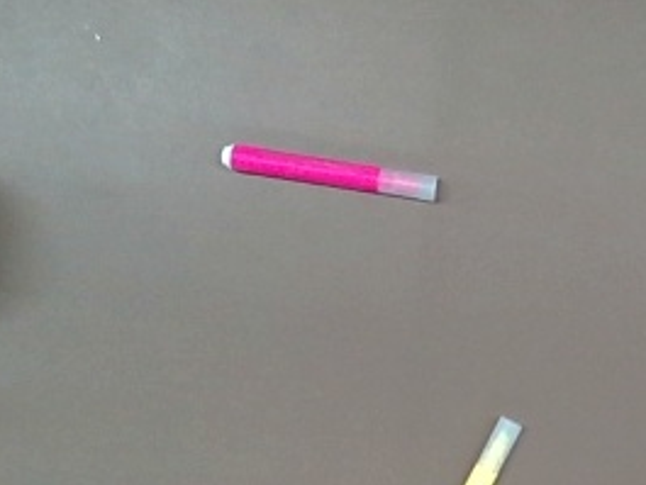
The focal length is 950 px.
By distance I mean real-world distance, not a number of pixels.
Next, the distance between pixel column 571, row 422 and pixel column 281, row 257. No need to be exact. 8 inches
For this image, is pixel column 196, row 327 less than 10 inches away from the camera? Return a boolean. false
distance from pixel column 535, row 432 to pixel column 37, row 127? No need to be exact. 14 inches
